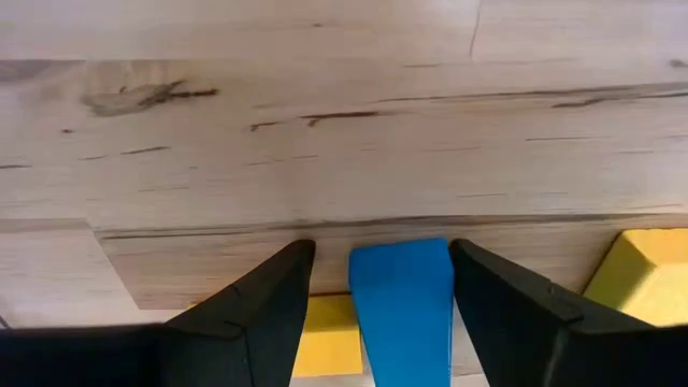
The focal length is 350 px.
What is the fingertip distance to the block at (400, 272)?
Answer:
1.2 centimetres
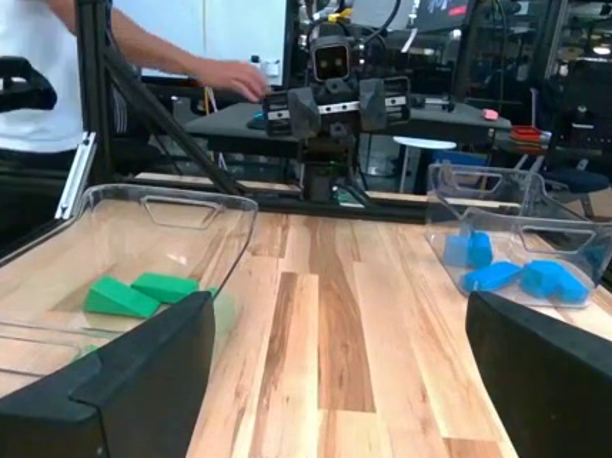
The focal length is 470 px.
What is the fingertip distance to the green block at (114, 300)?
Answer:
37.3 centimetres
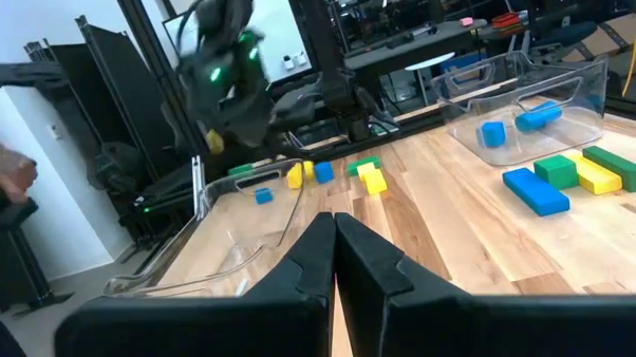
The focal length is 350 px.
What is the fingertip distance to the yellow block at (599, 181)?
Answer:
39.1 centimetres
